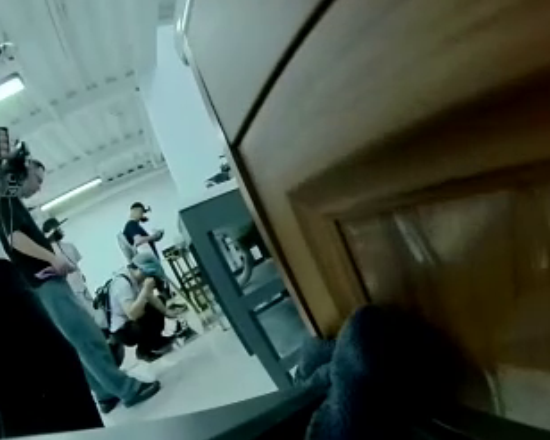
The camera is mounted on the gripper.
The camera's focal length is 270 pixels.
Depth estimate for the cloth located at column 383, row 372, please. (in m) Format: JSON
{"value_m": 0.075}
Camera distance of the surface at column 250, row 47? (in m) Format: JSON
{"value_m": 0.089}
Tell me how far into the scene the surface at column 329, row 224 sits, measured from the camera. (in m) Format: JSON
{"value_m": 0.096}
Based on this photo, what's the distance between the surface at column 329, row 224 and the cloth located at column 383, row 372? (in m) Format: JSON
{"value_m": 0.055}
Could you estimate how far the surface at column 350, row 161 is from the camera? (in m) Format: JSON
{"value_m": 0.069}
What's the distance from my viewpoint to the surface at column 363, row 145? (in m) Format: JSON
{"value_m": 0.062}
Give me the depth of the surface at column 322, row 40. (in m) Format: JSON
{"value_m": 0.059}
Report the depth value at the surface at column 436, row 269. (in m) Format: JSON
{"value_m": 0.060}
